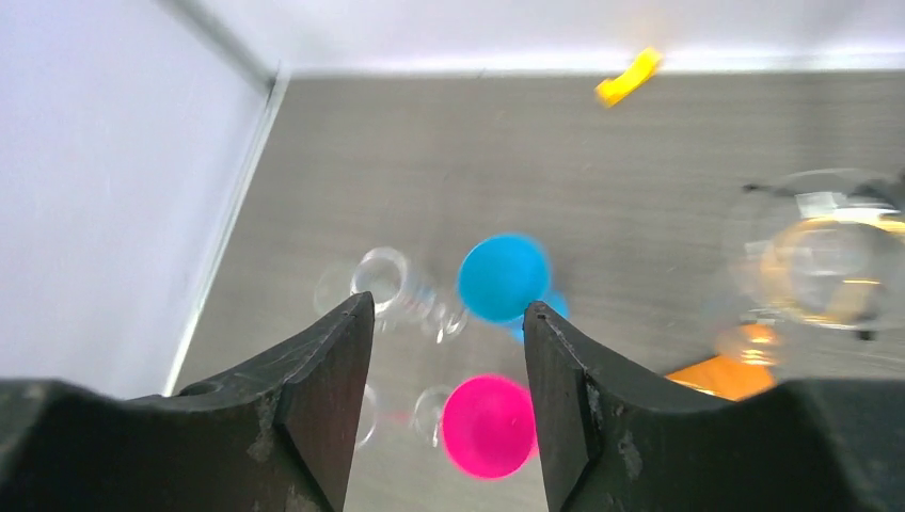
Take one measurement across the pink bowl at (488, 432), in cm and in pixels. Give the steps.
True size ≈ 8.2 cm
Edges: (488, 374), (488, 478)
Apparent size = 478 − 374 = 104 px
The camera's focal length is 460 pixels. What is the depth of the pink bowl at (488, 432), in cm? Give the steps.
Depth = focal length × true size / apparent size = 460 × 8.2 / 104 = 36.3 cm
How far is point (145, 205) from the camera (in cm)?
72.1
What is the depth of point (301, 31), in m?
0.743
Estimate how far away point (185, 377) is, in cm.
71.0
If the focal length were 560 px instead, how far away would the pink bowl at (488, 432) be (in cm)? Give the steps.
Depth = focal length × true size / apparent size = 560 × 8.2 / 104 = 44.2 cm
